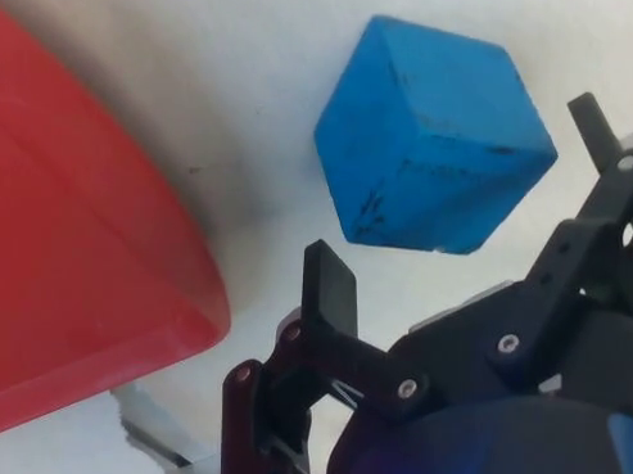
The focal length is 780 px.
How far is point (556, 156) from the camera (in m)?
0.23
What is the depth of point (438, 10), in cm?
23.8
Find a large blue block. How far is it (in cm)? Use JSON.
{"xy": [433, 132], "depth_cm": 20.9}
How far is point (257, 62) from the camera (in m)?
0.24
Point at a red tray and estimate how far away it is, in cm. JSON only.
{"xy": [44, 239], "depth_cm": 27.7}
